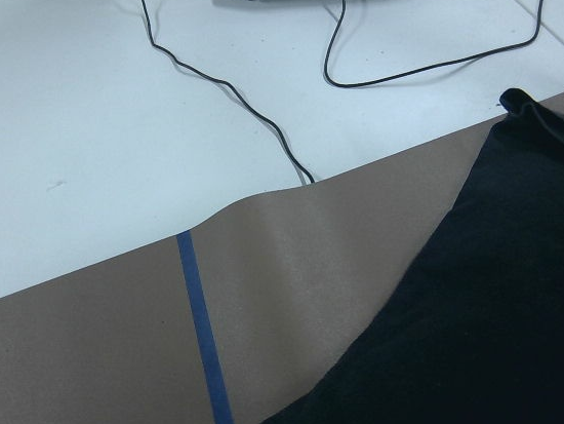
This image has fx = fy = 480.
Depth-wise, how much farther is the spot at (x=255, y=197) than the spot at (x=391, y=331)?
I'd say 7.2 centimetres.
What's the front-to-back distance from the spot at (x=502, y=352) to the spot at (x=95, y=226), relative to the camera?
Around 25.0 centimetres, I think.
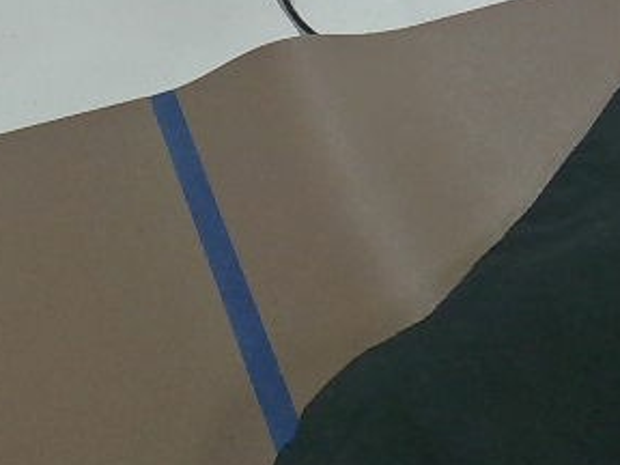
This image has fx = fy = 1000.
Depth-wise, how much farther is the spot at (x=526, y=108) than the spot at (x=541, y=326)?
I'd say 6.8 centimetres.
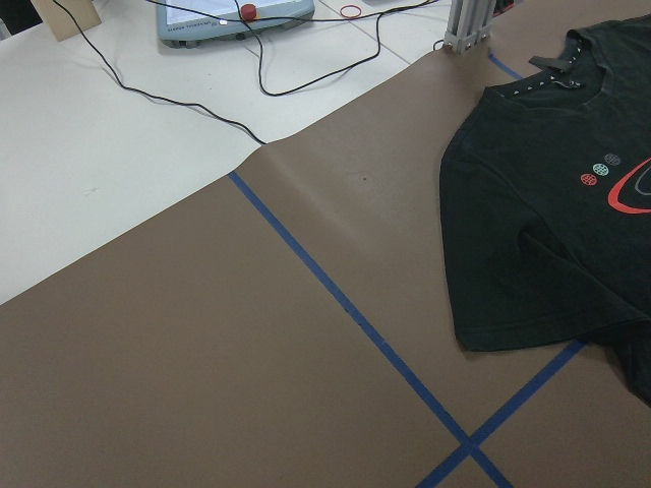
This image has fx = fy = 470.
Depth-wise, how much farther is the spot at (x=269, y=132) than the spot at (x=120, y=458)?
I'd say 34.8 centimetres.
